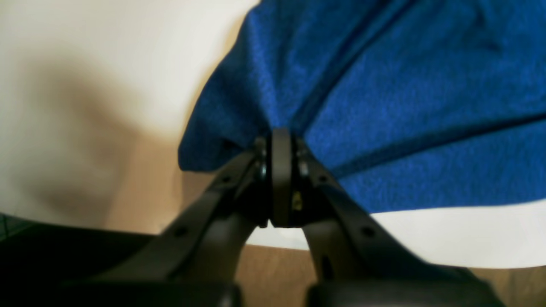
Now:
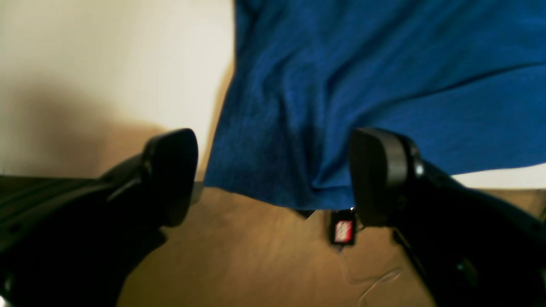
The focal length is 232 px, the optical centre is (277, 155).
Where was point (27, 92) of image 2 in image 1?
[40, 156]
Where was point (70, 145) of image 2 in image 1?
[71, 201]
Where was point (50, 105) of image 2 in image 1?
[57, 168]
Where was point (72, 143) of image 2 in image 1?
[73, 199]
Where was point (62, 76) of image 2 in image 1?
[68, 147]
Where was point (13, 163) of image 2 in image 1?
[25, 210]
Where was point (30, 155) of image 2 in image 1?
[39, 205]
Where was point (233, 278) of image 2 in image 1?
hidden
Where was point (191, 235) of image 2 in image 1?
hidden
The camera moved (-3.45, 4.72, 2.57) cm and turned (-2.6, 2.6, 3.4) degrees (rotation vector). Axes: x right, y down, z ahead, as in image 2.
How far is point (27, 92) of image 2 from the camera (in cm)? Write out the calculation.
Same point in image 1: (40, 156)
Lens distortion: too large to triangulate
Estimated depth: about 15.5 cm
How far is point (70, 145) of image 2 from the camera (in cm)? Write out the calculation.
Same point in image 1: (71, 201)
Lens distortion: small
With the camera's turn undone = (71, 201) rotated by (2.6, -2.6, -3.4) degrees = (56, 205)
Parallax in y = 205 - 145 = 60 px
Pixels from centre = 205 - 155 = 50 px
Depth = (focal length * move down - pixels from centre * move ahead) / parallax = (232 * 4.72 - 50 * 2.57) / 60 = (1095.04 - 128.5) / 60 = 966.54 / 60 = 16.1 cm
